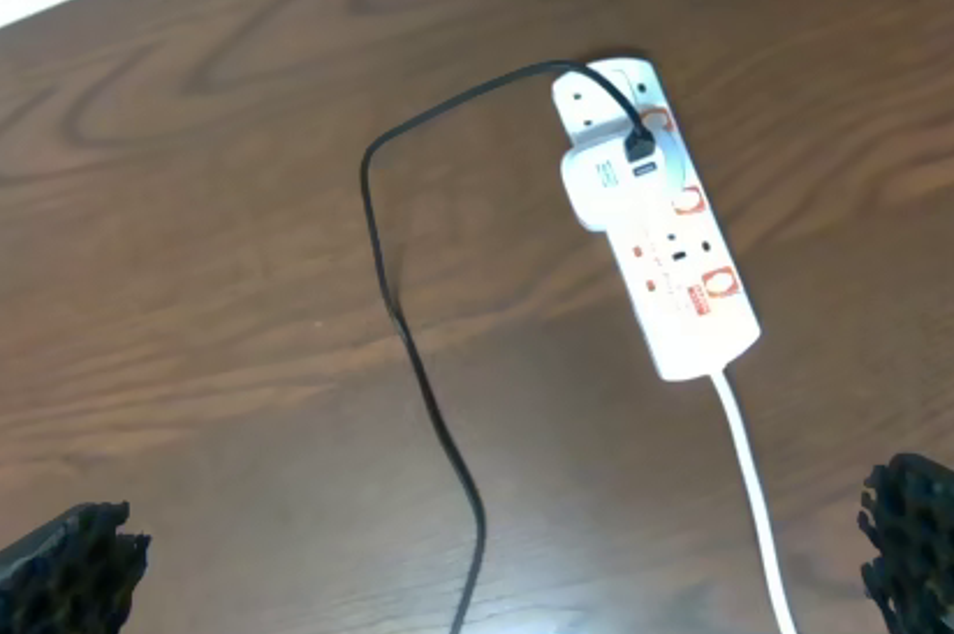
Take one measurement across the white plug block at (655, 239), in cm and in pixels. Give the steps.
True span ≈ 19.7 cm
Edges: (591, 81), (711, 374)
Span in the image = √((711 − 591)² + (374 − 81)²) = 317 px
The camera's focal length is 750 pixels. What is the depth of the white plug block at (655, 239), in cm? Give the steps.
Distance from the camera = focal length × true span ÷ span in the image = 750 × 19.7 ÷ 317 = 46.6 cm
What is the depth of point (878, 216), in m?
0.468
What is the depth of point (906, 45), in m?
0.482
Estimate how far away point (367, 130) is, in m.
0.530
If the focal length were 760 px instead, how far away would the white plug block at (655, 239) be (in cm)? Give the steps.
Distance from the camera = focal length × true span ÷ span in the image = 760 × 19.7 ÷ 317 = 47.2 cm
